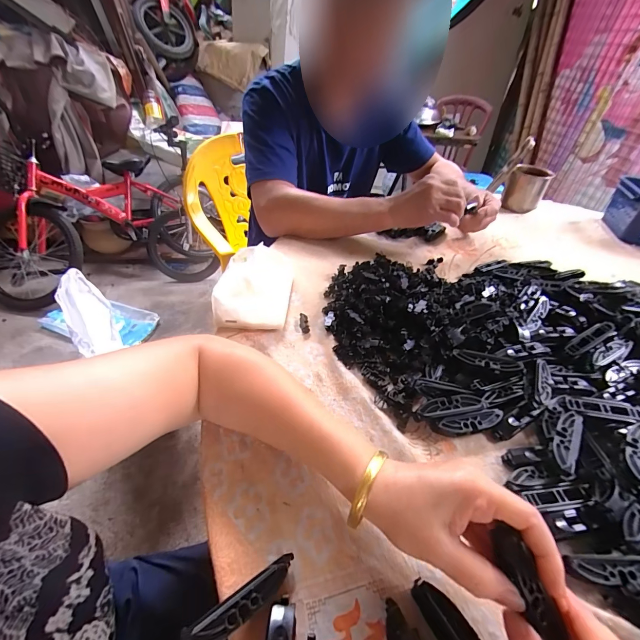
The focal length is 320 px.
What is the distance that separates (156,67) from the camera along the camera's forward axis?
1461 millimetres

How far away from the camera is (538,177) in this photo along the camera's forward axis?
2.432 ft

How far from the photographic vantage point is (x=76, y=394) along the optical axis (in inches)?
8.49

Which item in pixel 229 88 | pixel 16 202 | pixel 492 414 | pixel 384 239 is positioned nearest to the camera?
pixel 492 414

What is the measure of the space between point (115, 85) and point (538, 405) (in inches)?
72.96

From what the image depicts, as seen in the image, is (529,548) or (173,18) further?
(173,18)

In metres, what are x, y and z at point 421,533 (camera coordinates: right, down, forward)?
(0.064, 0.134, 0.202)

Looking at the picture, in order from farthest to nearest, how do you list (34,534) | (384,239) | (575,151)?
(575,151), (384,239), (34,534)

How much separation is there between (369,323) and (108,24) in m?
1.641

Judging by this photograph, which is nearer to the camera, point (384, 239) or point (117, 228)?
point (384, 239)

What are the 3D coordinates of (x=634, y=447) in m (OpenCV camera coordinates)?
(0.293, 0.119, 0.301)

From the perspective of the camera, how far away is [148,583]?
324 millimetres

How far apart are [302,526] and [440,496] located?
124mm

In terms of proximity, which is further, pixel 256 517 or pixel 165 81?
pixel 165 81

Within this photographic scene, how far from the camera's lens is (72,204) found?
1422mm

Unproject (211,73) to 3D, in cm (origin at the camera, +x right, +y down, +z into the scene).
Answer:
(-57.8, -131.9, 172.6)

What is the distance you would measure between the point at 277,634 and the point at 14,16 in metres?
1.868

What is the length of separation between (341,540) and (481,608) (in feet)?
0.357

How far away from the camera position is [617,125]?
73.70 inches

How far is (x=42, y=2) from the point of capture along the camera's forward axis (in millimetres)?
1117

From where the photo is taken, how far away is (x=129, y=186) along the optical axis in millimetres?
1511

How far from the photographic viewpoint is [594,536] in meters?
0.271

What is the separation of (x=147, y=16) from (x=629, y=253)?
78.61 inches
